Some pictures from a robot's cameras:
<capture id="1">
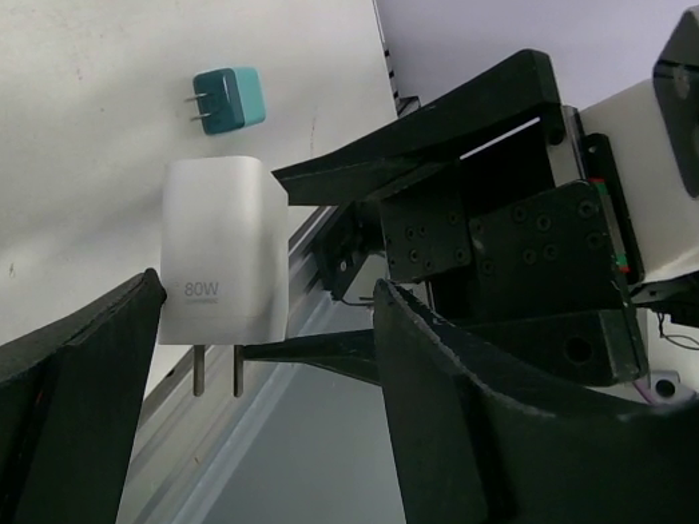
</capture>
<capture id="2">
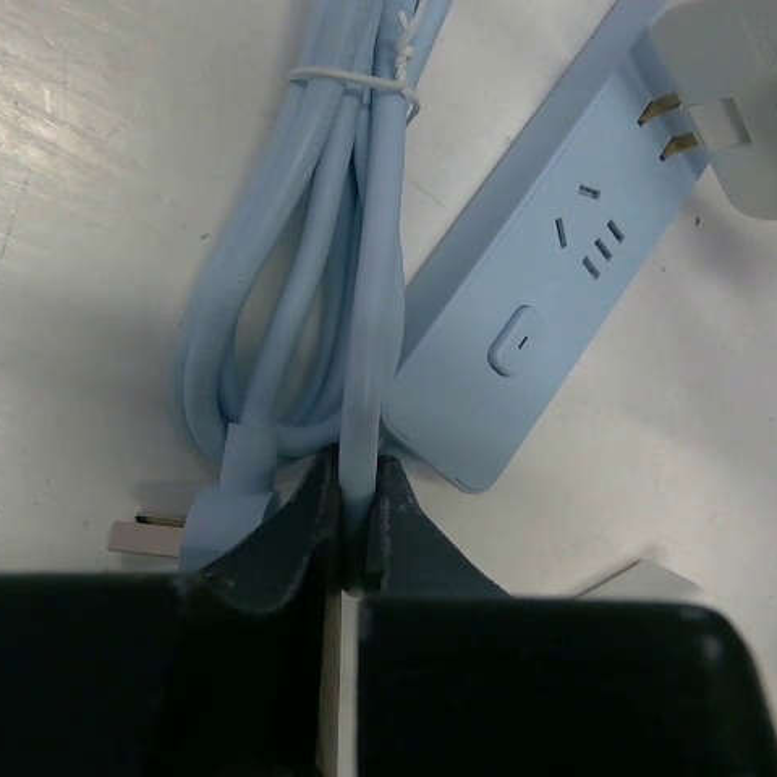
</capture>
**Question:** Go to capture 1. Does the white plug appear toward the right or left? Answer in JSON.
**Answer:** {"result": "left"}

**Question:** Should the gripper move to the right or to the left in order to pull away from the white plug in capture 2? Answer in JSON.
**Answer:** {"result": "left"}

